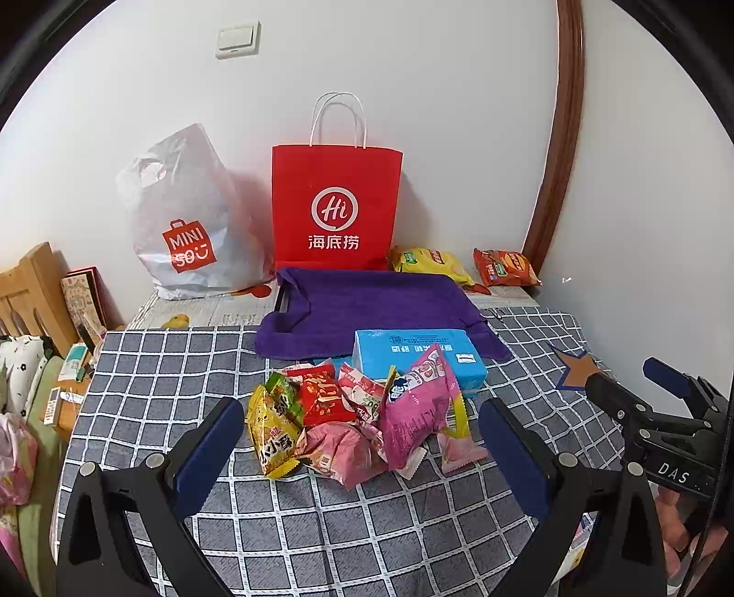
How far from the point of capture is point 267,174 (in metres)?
0.511

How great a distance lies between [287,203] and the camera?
46.3cm

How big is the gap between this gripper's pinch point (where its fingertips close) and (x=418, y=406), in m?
0.131

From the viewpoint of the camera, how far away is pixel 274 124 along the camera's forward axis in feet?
1.463

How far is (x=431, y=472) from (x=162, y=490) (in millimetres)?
269

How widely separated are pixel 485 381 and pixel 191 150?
0.563 metres

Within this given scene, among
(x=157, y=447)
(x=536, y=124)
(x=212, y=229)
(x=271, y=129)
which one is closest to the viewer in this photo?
(x=157, y=447)

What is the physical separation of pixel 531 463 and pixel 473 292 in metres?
0.591

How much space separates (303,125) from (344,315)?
1.282ft

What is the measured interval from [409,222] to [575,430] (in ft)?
1.820

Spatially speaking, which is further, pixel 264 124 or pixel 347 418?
pixel 264 124

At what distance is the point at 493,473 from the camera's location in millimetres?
251

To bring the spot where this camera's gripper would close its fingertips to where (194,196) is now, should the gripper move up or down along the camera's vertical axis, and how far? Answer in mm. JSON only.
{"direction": "up", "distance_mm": 231}

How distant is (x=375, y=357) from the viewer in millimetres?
321

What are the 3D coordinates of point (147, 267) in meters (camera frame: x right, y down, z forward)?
(-0.415, -0.101, 0.425)

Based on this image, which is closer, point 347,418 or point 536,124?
point 347,418

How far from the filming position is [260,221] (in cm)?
56.8

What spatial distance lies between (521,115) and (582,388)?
2.093 ft

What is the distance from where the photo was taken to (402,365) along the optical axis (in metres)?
0.315

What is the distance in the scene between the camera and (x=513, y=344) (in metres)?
0.449

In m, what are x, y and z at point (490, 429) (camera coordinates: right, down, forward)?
(0.048, 0.041, 0.092)

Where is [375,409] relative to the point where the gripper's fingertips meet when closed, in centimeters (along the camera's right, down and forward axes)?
(1.5, 6.1, 15.7)

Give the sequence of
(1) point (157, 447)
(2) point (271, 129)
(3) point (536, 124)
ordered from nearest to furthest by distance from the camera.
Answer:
(1) point (157, 447) < (2) point (271, 129) < (3) point (536, 124)

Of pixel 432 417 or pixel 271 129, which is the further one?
pixel 271 129

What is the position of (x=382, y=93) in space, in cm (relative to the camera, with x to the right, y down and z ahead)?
(4.3, -45.9, 43.9)

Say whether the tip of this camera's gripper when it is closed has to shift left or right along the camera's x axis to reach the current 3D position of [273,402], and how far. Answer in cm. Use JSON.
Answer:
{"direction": "left", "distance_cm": 8.5}

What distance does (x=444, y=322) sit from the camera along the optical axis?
18.86 inches
